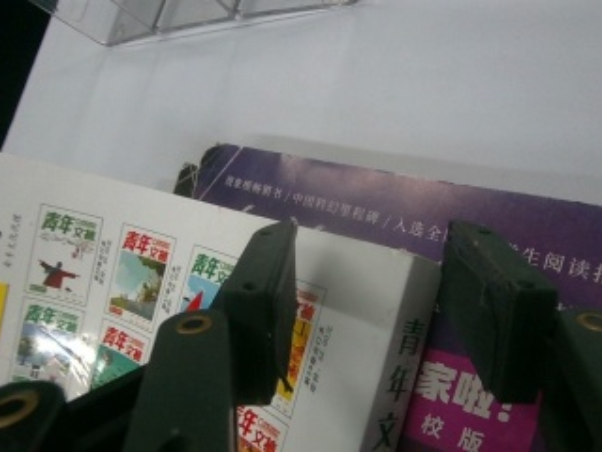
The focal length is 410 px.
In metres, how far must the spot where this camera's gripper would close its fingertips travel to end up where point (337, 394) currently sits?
0.041

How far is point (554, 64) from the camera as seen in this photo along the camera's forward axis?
0.120 metres

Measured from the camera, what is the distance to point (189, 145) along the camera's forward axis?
8.92 inches

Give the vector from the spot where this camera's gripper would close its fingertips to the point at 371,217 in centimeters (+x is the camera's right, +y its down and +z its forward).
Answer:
(0.5, -0.9, 2.2)

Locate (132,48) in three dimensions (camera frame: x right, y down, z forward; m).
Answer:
(-0.117, -0.125, 0.296)

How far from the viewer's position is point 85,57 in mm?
342

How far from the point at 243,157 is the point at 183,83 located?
0.342 ft

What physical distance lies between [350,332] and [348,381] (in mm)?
13

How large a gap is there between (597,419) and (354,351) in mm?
67

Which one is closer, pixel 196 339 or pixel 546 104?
pixel 196 339

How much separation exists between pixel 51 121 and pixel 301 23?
256 millimetres

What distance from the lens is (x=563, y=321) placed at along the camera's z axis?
0.065 meters

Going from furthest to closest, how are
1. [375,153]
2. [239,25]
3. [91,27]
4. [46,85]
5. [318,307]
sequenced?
[46,85]
[91,27]
[239,25]
[375,153]
[318,307]

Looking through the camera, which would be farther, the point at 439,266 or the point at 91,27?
the point at 91,27

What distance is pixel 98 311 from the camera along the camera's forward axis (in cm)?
16.3

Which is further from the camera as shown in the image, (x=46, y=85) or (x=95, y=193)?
(x=46, y=85)

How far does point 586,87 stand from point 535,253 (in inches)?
2.29

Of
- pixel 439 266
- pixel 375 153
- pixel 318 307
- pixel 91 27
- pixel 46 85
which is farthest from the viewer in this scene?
pixel 46 85

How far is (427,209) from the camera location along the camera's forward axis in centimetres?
12.2

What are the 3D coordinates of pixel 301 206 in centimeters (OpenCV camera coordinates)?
(0.1, -0.7, 14.9)

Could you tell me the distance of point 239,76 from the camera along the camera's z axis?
21.4cm

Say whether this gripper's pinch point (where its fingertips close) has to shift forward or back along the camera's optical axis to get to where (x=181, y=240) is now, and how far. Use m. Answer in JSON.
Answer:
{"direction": "forward", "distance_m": 0.027}

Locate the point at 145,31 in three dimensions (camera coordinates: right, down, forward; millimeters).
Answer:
(-104, -132, 286)

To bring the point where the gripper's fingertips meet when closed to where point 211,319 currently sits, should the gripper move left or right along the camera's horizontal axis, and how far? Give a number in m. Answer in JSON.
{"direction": "left", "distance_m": 0.033}

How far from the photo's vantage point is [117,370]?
0.155 meters

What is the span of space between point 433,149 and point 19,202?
0.168m

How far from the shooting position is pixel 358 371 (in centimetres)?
11.0
